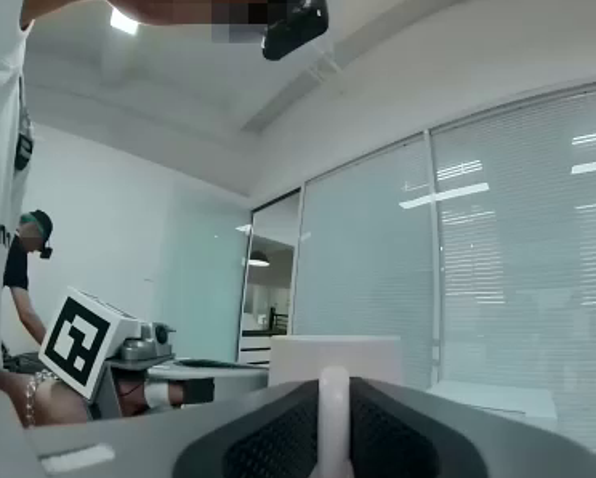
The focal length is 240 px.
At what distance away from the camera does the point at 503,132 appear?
107.2cm

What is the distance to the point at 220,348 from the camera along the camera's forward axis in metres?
2.743

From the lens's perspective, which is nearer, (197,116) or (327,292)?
(327,292)

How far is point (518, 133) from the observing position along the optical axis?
100.0 cm

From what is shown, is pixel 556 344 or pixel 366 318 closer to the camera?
pixel 556 344

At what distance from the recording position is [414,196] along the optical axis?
4.829 ft

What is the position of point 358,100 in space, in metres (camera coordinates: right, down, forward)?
(0.526, -1.332, 2.119)

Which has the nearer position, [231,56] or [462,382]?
[462,382]

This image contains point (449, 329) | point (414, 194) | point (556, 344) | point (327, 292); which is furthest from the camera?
point (327, 292)

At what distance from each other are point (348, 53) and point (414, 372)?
9.883ft

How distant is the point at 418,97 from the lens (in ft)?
5.231

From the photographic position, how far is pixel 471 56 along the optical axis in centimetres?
128.7

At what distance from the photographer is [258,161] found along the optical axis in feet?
11.222

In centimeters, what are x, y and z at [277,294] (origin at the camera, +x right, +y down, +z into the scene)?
(-24.0, 63.3, 276.4)

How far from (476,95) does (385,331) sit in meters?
1.693

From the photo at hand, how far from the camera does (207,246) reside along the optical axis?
2.876 meters

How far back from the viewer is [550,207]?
0.806 m

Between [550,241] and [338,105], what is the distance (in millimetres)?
2212

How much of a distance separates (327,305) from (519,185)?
1530 mm

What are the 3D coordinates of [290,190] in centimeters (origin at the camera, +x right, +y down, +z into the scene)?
(-8.2, -52.2, 260.3)

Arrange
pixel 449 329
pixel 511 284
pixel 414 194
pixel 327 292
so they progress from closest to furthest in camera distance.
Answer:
pixel 511 284, pixel 449 329, pixel 414 194, pixel 327 292

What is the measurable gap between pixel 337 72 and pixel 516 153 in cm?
202.7

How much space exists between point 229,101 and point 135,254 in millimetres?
2221
